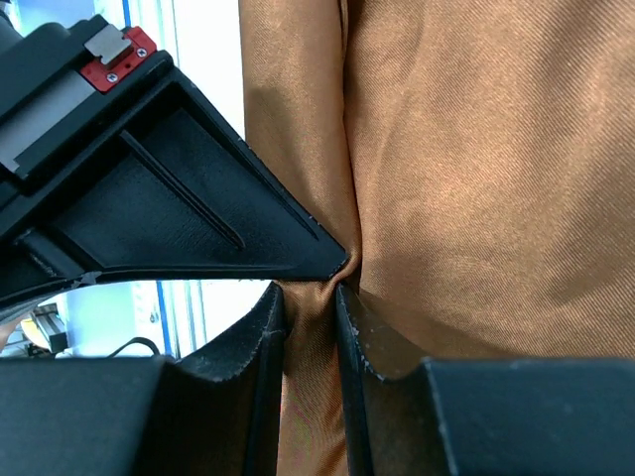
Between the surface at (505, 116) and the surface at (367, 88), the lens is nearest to the surface at (505, 116).
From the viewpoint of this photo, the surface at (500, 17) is 9.6 cm away.
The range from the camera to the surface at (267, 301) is 12.4 cm.
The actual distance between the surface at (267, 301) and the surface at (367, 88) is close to 7.9 cm.
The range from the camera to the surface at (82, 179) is 10.6 cm.
